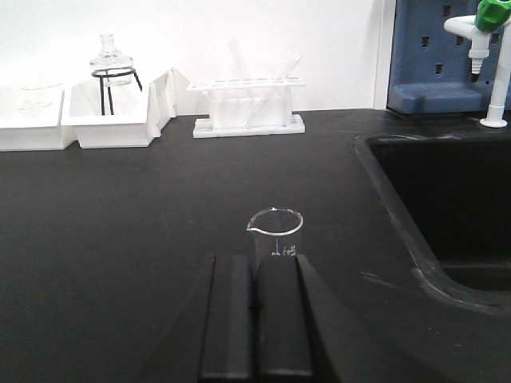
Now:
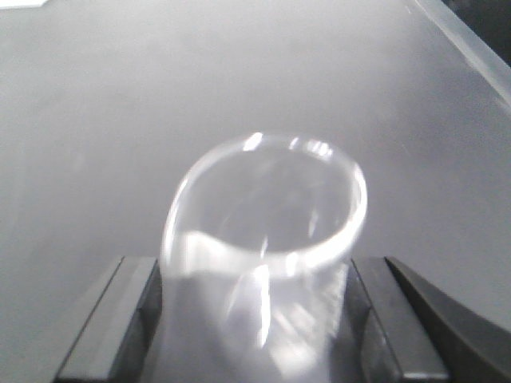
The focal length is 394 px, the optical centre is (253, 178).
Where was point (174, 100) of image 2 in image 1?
[229, 198]
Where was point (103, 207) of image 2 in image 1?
[206, 236]
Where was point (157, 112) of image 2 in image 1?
[222, 203]
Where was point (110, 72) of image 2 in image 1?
[196, 184]
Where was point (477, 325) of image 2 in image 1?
on the gripper
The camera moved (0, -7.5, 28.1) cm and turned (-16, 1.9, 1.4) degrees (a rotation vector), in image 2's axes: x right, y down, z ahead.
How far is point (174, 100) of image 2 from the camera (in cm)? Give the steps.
Same point in image 1: (229, 198)
Lens distortion: small
Without the rotation = (229, 198) rotated by (16, -1.9, -1.4) degrees = (214, 87)
Parallax in x = 214 - 174 = 40 px
Pixels from centre = 214 - 253 = -39 px
Depth = (focal length × move right - pixels from centre × move ahead) / parallax = (394 × 0 - (-39) × 28.1) / 40 = (0 - (-1095.9)) / 40 = 1095.9 / 40 = 27.4 cm
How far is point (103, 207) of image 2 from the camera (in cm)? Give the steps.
Same point in image 1: (206, 236)
Lens distortion: small
Without the rotation = (206, 236) rotated by (16, -1.9, -1.4) degrees = (193, 127)
Parallax in x = 193 - 103 = 90 px
Pixels from centre = 193 - 253 = -60 px
Depth = (focal length × move right - pixels from centre × move ahead) / parallax = (394 × 0 - (-60) × 28.1) / 90 = (0 - (-1686)) / 90 = 1686 / 90 = 18.7 cm
